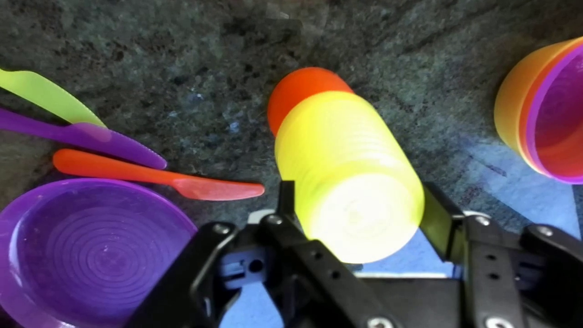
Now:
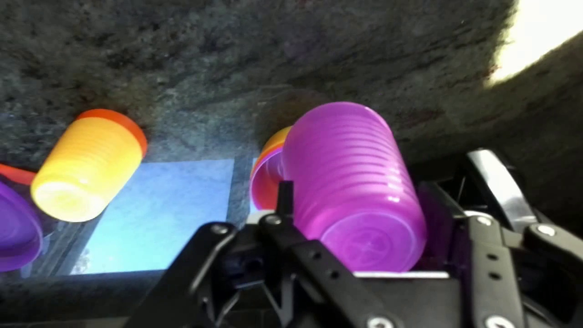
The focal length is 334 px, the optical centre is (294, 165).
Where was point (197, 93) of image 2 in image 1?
[425, 25]
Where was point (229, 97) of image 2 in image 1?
[461, 24]
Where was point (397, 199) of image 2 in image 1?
moved
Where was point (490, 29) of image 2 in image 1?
out of view
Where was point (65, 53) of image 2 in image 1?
out of view
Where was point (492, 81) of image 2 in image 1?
out of view
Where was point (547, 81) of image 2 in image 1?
out of view
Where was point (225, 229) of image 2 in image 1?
on the gripper
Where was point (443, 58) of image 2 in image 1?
out of view
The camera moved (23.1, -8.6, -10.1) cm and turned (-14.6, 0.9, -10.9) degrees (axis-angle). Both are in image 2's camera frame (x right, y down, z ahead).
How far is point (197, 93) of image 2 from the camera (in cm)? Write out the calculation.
Match in image 1: (425, 25)
Lens distortion: small
Without the rotation = (425, 25) rotated by (14.6, -0.9, 10.9) degrees = (474, -55)
Shift in x = 474 − 197 = 277 px
Pixels from centre = 474 − 294 = 180 px
Depth = (focal length × move right − pixels from centre × move ahead) ÷ shift = (334 × 23.1 − 180 × (-10.1)) ÷ 277 = (7715.4 − (-1818)) ÷ 277 = 9533.4 ÷ 277 = 34.4 cm
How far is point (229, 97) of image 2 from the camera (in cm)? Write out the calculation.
Match in image 1: (461, 24)
Lens distortion: small
Without the rotation = (461, 24) rotated by (14.6, -0.9, 10.9) degrees = (513, -47)
Shift in x = 513 − 229 = 284 px
Pixels from centre = 513 − 294 = 219 px
Depth = (focal length × move right − pixels from centre × move ahead) ÷ shift = (334 × 23.1 − 219 × (-10.1)) ÷ 284 = (7715.4 − (-2211.9)) ÷ 284 = 9927.3 ÷ 284 = 35.0 cm
